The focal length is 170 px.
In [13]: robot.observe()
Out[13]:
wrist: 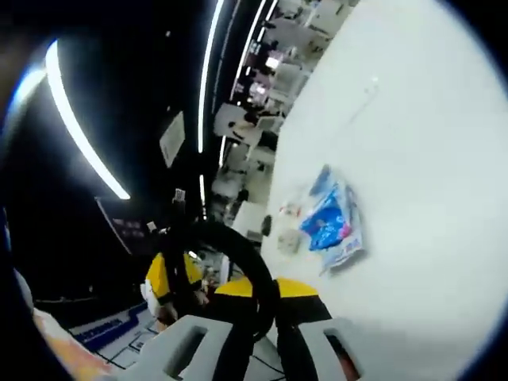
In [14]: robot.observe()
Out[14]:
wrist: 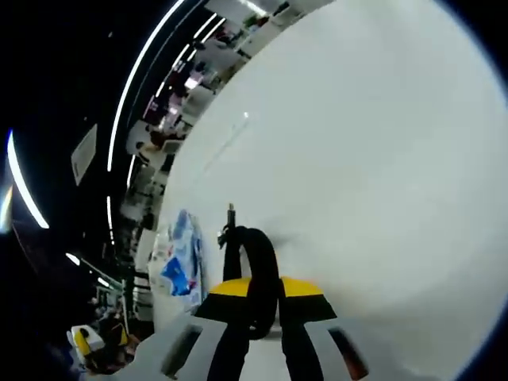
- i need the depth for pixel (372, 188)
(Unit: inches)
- 4.2 in
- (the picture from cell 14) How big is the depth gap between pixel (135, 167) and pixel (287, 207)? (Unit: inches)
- 147.4 in
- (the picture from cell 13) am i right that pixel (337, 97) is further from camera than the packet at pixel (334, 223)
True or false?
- True
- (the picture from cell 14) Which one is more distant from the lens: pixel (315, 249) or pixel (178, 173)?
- Pixel (178, 173)
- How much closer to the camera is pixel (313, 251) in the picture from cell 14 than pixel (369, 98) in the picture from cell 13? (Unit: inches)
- 5.2 in
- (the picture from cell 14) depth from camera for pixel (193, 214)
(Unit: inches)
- 14.1 in
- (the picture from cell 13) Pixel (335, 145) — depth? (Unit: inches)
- 14.7 in
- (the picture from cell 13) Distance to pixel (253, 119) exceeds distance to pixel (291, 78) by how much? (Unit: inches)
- 34.6 in
